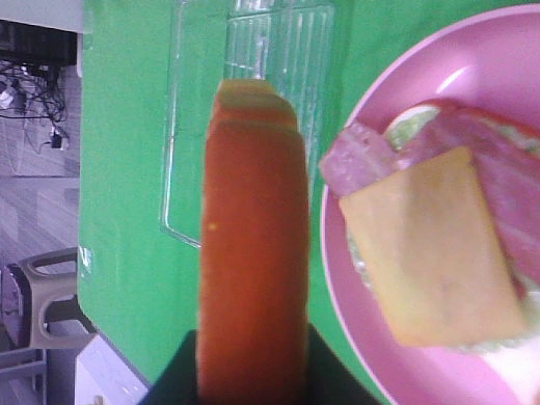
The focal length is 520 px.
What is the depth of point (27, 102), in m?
2.946
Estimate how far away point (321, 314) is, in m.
0.360
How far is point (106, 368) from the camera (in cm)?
133.6
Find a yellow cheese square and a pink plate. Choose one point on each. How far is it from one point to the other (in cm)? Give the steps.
Yellow cheese square: at (420, 223), depth ≈ 25.4 cm
Pink plate: at (503, 61), depth ≈ 24.5 cm
Offset in the image plane ≈ 8.3 cm
Depth offset = 25.4 - 24.5 = 0.9 cm
Distance = √(offset in the image plane² + depth offset²) = √(8.3² + 0.9²) = 8.3 cm
